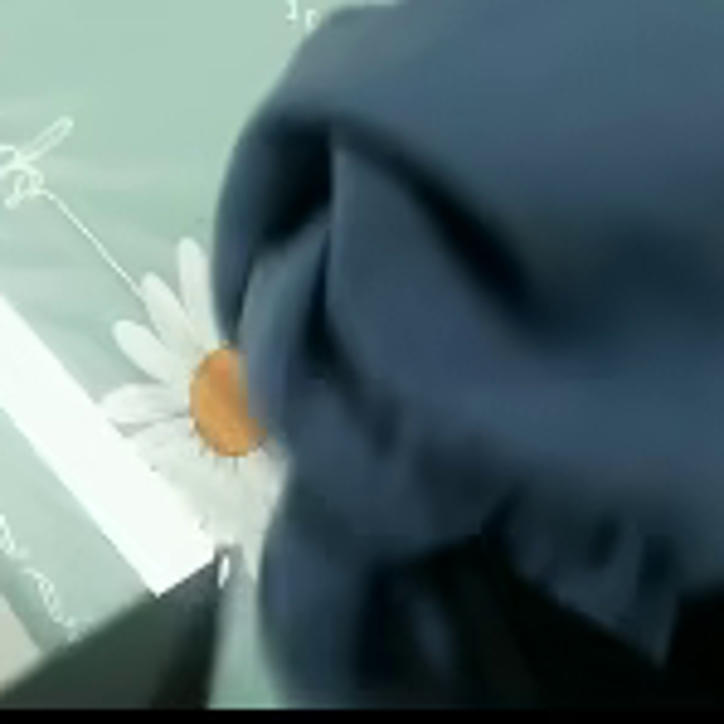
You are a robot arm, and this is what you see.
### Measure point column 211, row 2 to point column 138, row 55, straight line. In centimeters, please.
That's roughly 3.9cm.

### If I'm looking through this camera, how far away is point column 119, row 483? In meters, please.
The depth is 0.432m.

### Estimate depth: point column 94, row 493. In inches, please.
17.3in from the camera.

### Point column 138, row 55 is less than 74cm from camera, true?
Yes

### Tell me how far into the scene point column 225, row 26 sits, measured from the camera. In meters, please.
The depth is 0.416m.

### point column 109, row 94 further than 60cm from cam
No

